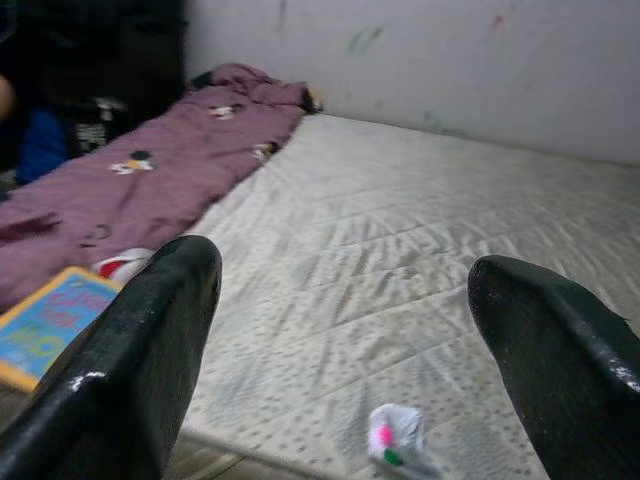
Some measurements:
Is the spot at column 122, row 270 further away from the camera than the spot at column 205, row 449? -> yes
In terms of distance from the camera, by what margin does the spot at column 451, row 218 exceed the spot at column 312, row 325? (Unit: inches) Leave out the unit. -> 12.9
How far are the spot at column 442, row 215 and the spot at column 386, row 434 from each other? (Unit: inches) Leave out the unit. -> 23.7
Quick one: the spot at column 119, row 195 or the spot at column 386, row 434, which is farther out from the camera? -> spot at column 119, row 195
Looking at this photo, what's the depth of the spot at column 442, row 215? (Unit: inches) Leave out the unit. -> 37.6
